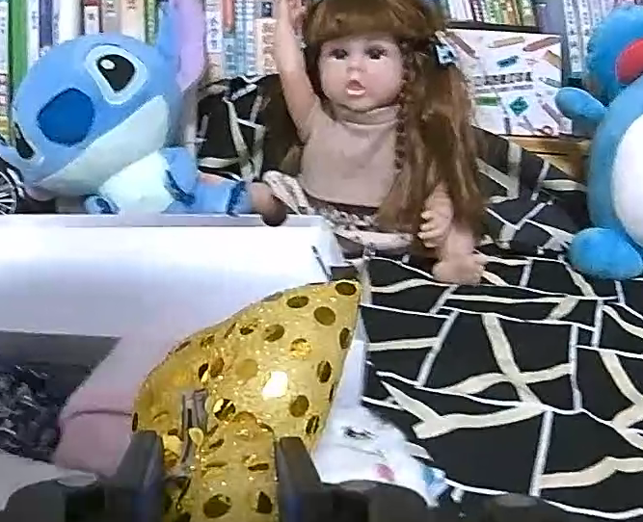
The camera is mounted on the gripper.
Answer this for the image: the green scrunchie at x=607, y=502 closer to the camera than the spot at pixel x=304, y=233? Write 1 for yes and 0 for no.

not found

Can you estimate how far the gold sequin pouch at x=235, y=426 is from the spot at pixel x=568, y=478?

19.7 centimetres

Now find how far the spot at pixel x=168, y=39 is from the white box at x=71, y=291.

24.1 centimetres

